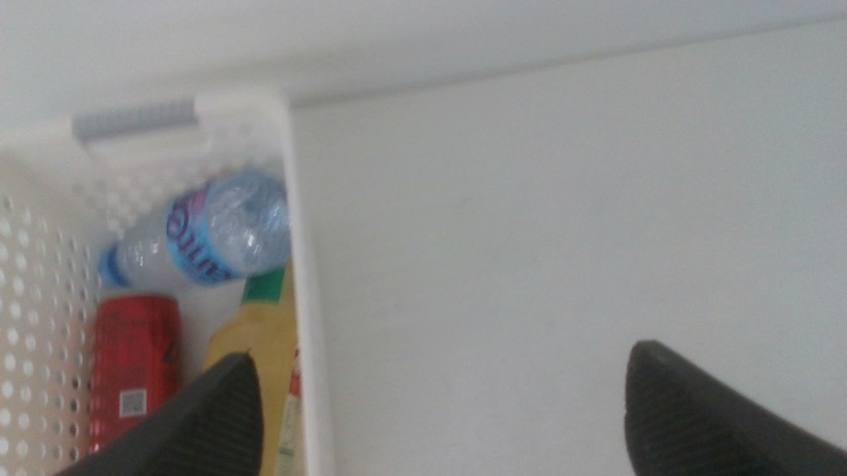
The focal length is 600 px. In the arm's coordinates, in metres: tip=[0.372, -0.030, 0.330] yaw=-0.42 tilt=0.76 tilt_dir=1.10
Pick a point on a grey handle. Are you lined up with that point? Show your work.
Grey handle: at (135, 122)
Going straight down, the gripper lands at: (417, 461)
Offset right in the image: about -0.167 m
Offset up in the image: about 0.189 m
Image right, in the arm's axes = (cos(yaw), sin(yaw)) = (cos(-0.42), sin(-0.42)) = (0.913, -0.408)
Image up, in the arm's axes = (-sin(yaw), cos(yaw)) = (0.408, 0.913)
Move = offset right * image right + offset up * image up = -0.167 * (0.913, -0.408) + 0.189 * (0.408, 0.913) = (-0.075, 0.241) m
Target = tip + move = (0.372, -0.030) + (-0.075, 0.241) = (0.297, 0.211) m
Distance to move = sqrt((-0.075)^2 + 0.241^2) = 0.252 m
Lined up (within 0.02 m)? 0.252 >= 0.02, so no
